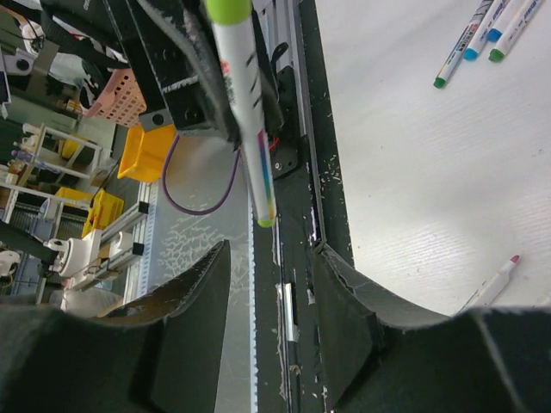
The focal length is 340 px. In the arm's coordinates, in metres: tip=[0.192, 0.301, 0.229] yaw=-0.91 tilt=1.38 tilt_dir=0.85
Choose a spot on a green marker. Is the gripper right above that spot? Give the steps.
Green marker: pixel (230, 15)
Spot straight below the gripper: (448, 297)
Error right in the picture ≈ 0.054 m (as if seen from straight overhead; perspective puts the point's pixel left of the landing spot)
Error up in the picture ≈ 0.033 m
Picture right, in the arm's axes = (cos(yaw), sin(yaw)) = (cos(-0.91), sin(-0.91)) = (0.614, -0.790)
Picture up, in the arm's axes = (-sin(yaw), cos(yaw)) = (0.790, 0.614)
Move = error right · picture right + error up · picture up = 0.054 · (0.614, -0.790) + 0.033 · (0.790, 0.614) = (0.059, -0.022) m
Goal = tip + move = (0.192, 0.301) + (0.059, -0.022) = (0.251, 0.279) m
Distance to move = √(0.059² + (-0.022)²) = 0.063 m
Lined up (within 0.02 m)? 0.063 ≥ 0.02, so no
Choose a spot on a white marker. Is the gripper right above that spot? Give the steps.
White marker: pixel (477, 43)
Spot straight below the gripper: (448, 297)
Error right in the picture ≈ 0.079 m
Error up in the picture ≈ 0.235 m
Picture right, in the arm's axes = (cos(yaw), sin(yaw)) = (cos(-0.91), sin(-0.91)) = (0.614, -0.790)
Picture up, in the arm's axes = (-sin(yaw), cos(yaw)) = (0.790, 0.614)
Move = error right · picture right + error up · picture up = 0.079 · (0.614, -0.790) + 0.235 · (0.790, 0.614) = (0.234, 0.082) m
Goal = tip + move = (0.192, 0.301) + (0.234, 0.082) = (0.426, 0.383) m
Distance to move = √(0.234² + 0.082²) = 0.248 m
Lined up (within 0.02 m)? 0.248 ≥ 0.02, so no
